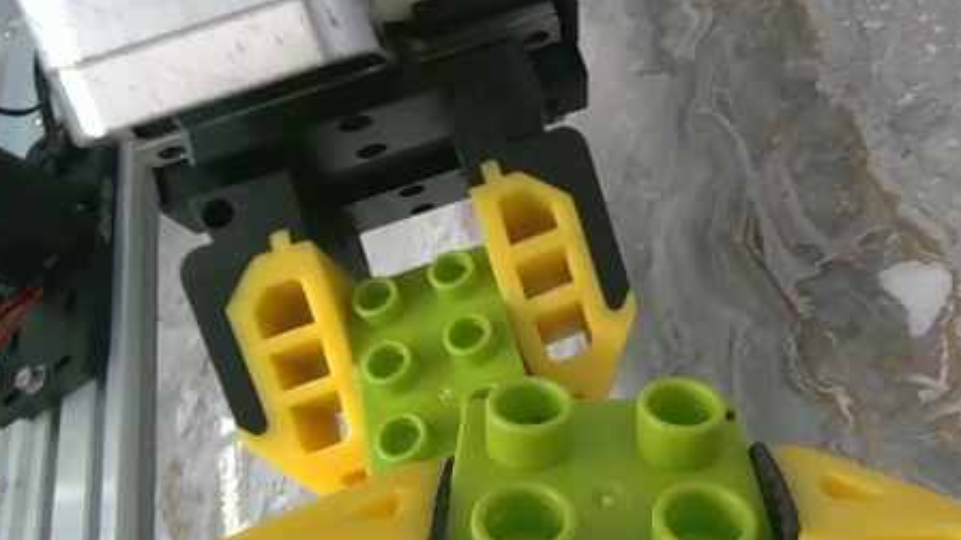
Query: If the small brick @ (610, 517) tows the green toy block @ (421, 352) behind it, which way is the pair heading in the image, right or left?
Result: Right.
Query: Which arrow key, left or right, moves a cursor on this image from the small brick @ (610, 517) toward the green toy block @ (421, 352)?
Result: Left.
